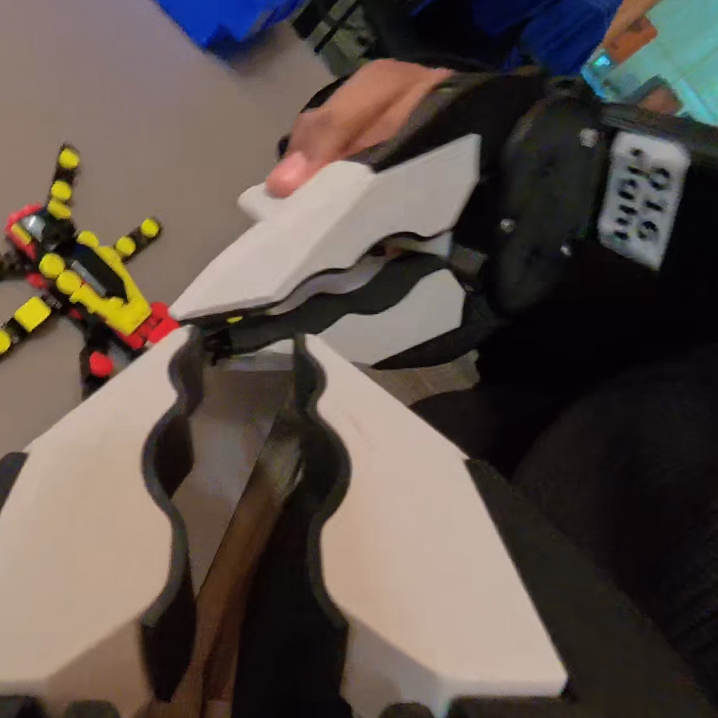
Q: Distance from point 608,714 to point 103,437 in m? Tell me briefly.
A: I get 0.074 m.
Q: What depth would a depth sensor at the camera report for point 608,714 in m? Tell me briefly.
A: That's 0.064 m.
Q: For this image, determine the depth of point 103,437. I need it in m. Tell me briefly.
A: The depth is 0.091 m.
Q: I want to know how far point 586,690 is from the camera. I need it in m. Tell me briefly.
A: Somewhere near 0.066 m.
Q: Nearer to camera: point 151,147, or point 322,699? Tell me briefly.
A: Point 322,699 is closer to the camera.
